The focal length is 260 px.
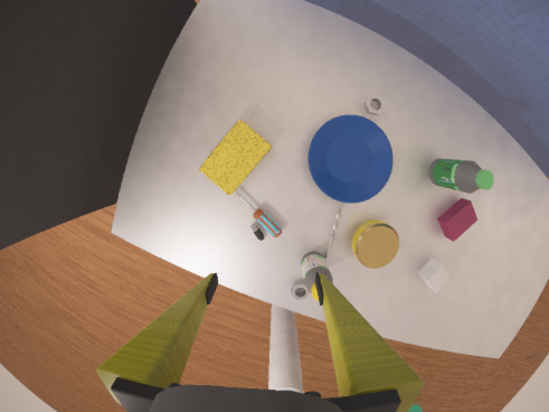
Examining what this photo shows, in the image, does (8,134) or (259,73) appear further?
(259,73)

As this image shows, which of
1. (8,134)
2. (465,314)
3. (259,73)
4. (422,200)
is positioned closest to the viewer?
(8,134)

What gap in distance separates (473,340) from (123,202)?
3.120 feet

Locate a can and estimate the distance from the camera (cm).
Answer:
[375,243], 41.5 cm

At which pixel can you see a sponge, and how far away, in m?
(235,157), 0.397 m

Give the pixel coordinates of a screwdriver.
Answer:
(265,221)

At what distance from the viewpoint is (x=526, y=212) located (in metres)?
0.433

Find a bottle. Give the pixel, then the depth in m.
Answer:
(312, 267), 0.394 m

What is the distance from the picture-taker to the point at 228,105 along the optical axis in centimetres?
41.0

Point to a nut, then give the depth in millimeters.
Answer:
(299,295), 463 millimeters

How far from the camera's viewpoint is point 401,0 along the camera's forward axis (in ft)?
1.219

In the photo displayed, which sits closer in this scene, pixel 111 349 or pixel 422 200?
pixel 422 200

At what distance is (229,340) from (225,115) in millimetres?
1576

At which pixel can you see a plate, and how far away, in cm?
[350,159], 42.0 cm

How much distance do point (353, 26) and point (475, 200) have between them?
0.431 m

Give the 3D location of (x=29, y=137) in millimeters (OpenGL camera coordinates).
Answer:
(-372, 109, -255)

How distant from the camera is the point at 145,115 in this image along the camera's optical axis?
413 millimetres

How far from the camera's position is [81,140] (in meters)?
0.387

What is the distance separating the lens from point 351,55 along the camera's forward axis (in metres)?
0.388

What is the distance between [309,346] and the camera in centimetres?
155.8

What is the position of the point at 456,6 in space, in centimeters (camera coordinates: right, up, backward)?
(33.8, 38.7, -29.4)

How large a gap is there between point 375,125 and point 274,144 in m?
0.172

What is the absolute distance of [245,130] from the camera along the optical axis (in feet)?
1.276
